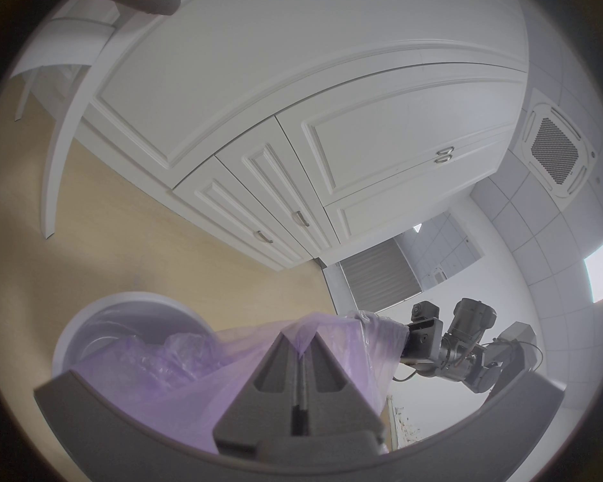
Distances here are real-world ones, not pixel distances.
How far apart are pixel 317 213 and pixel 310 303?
1.007 m

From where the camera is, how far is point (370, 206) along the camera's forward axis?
0.743 metres

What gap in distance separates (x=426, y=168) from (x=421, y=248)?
5.187 meters

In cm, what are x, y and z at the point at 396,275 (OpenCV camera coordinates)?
(360.5, 128.5, 572.5)

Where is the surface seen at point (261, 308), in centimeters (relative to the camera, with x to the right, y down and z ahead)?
(-18.7, 31.9, 74.2)

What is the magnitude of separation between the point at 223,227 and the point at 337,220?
495 mm

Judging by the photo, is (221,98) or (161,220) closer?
(221,98)

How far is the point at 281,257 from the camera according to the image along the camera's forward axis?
91.5 cm

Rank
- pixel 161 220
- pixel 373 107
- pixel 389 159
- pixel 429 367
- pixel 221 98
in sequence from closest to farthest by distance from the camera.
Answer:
1. pixel 429 367
2. pixel 221 98
3. pixel 373 107
4. pixel 161 220
5. pixel 389 159

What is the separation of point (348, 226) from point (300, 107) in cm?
61.4

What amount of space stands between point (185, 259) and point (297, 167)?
0.460 metres

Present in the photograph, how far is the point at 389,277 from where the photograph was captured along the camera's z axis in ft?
18.980

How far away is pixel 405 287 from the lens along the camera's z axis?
544.3 centimetres

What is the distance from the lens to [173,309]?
173mm

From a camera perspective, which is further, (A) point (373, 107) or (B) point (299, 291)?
(B) point (299, 291)

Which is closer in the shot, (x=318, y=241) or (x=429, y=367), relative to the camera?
(x=429, y=367)

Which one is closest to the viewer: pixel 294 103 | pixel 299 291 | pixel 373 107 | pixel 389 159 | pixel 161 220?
pixel 294 103

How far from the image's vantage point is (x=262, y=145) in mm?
395

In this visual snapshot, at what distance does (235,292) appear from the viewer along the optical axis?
628mm

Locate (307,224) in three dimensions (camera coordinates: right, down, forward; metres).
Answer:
(0.027, -0.071, 0.713)

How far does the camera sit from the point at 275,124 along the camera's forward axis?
0.356m

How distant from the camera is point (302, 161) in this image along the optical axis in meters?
0.469

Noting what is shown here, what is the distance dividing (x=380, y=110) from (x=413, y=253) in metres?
6.241
